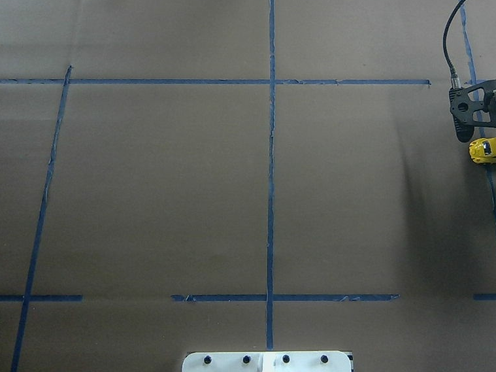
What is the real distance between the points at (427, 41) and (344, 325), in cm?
57.0
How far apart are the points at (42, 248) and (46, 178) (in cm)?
12.4
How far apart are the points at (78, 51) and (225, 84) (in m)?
0.31
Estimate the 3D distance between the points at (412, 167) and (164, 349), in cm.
52.4
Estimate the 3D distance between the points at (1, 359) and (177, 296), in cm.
28.1
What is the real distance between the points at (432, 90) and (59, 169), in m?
0.72
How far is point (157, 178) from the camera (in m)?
0.83
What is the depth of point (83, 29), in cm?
93.5
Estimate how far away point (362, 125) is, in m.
0.87
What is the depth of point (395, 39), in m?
0.94
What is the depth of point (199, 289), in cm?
76.2
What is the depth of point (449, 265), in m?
0.78
